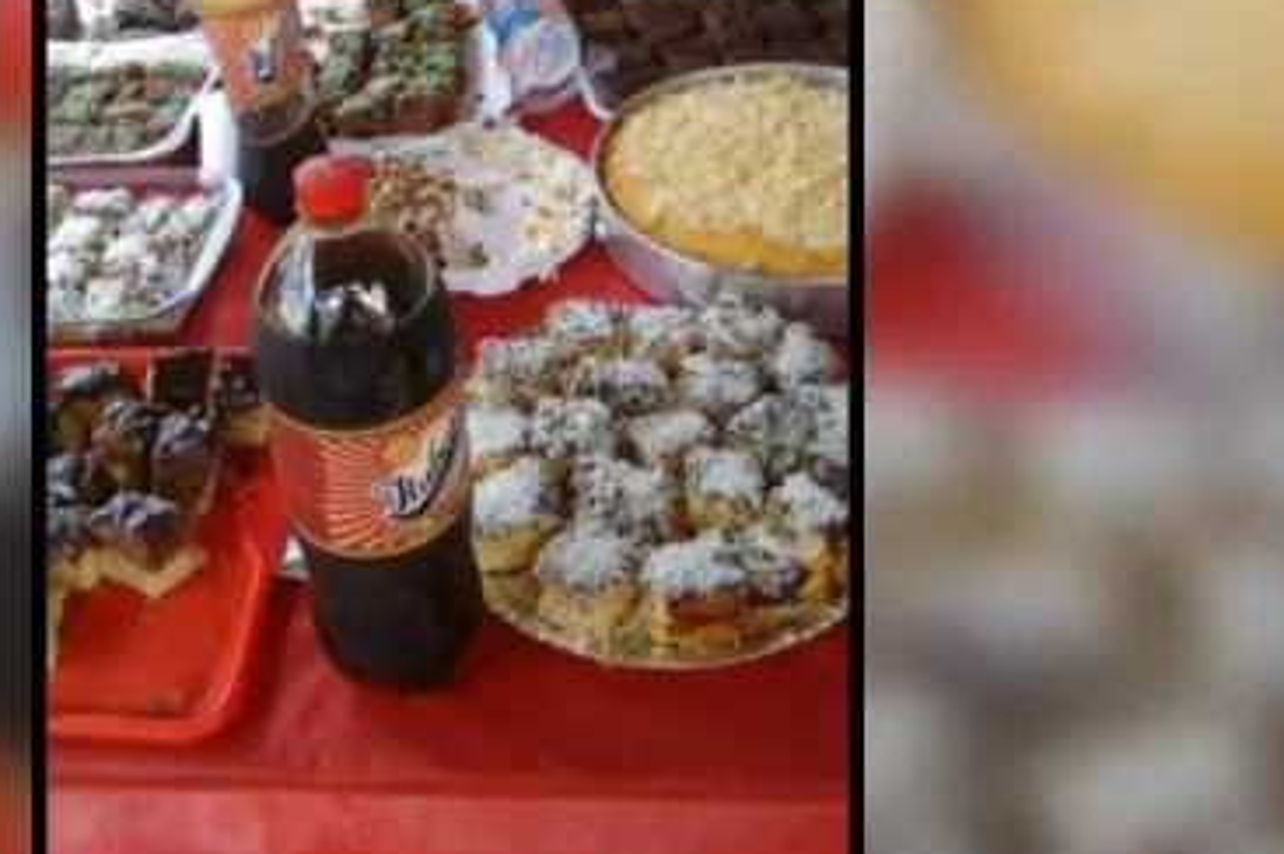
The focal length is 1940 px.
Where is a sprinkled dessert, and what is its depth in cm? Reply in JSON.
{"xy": [662, 481], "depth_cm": 133.4}
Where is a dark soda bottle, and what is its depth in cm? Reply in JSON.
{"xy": [369, 435], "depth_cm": 115.9}
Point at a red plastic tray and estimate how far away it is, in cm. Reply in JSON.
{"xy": [176, 631], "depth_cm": 125.2}
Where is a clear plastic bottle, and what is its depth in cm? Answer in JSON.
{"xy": [253, 36], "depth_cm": 145.6}
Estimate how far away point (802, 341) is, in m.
1.390
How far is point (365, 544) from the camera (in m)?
1.188
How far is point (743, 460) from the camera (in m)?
1.310
